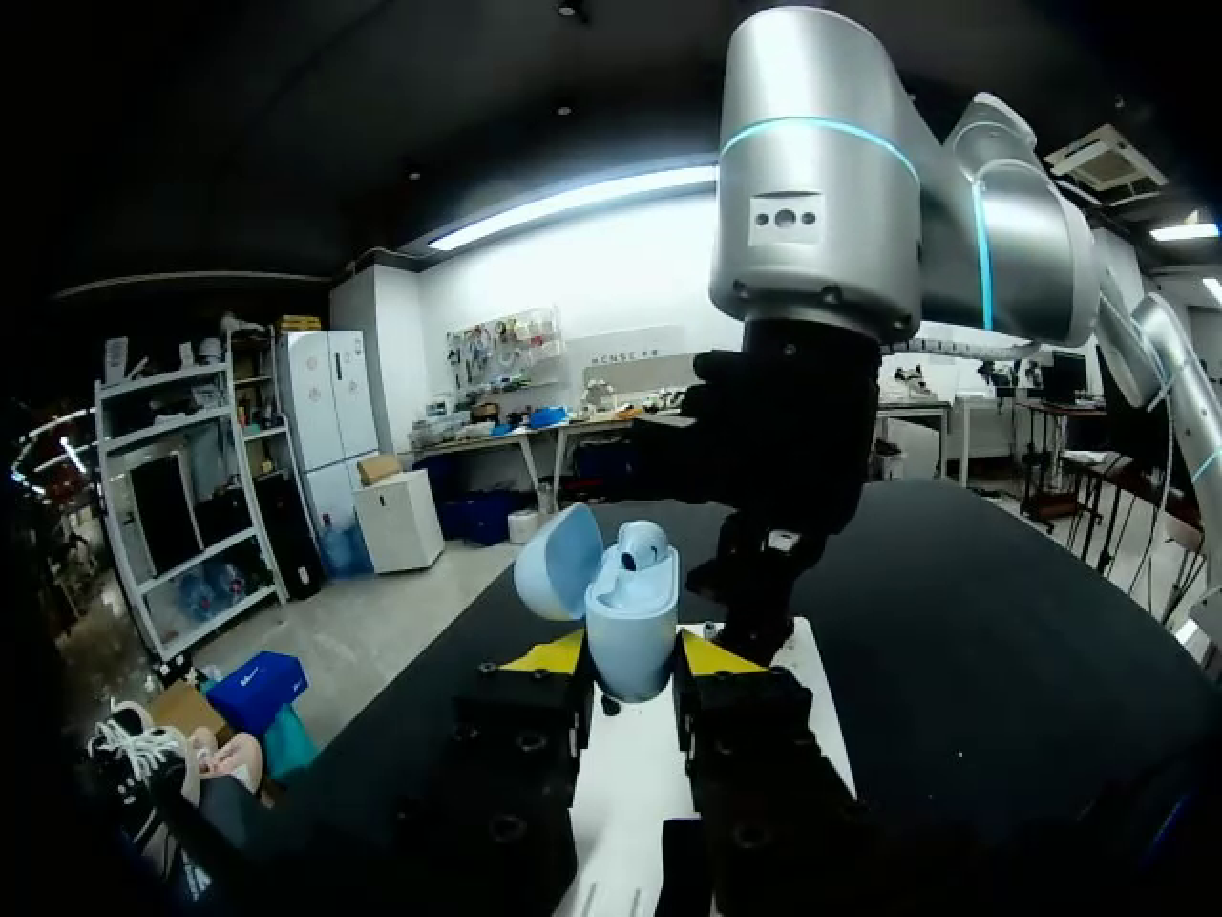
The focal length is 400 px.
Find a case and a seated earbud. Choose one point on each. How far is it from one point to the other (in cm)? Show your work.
Case: pixel (631, 619), depth ≈ 9.2 cm
Seated earbud: pixel (644, 551), depth ≈ 11.1 cm
Difference in the image plane ≈ 1.4 cm
Depth difference = 11.1 - 9.2 = 1.9 cm
Total distance = sqrt(difference in the image plane^2 + depth difference^2) = sqrt(1.4^2 + 1.9^2) = 2.4 cm
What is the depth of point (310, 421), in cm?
223.5
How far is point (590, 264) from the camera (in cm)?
295.3
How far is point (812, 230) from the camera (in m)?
0.111
